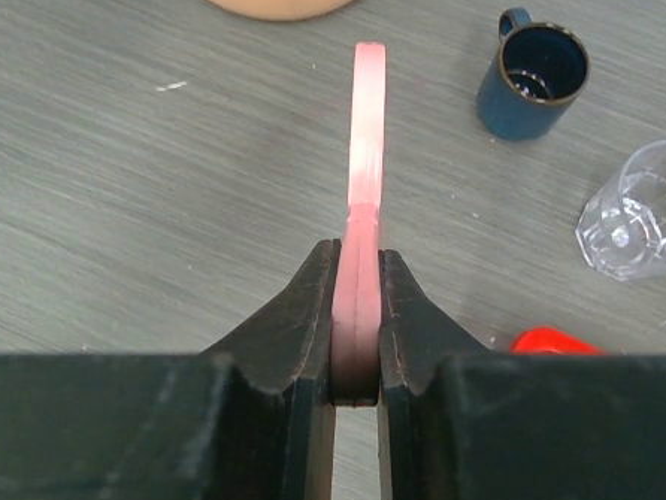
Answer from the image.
Suppose a robot drags the dark blue mug a little to the right. Relative to the image, is that away from the centre or toward the centre? away from the centre
To tow the dark blue mug closer to the centre of the photo, which side of it should the rope be tied to, left or right? left
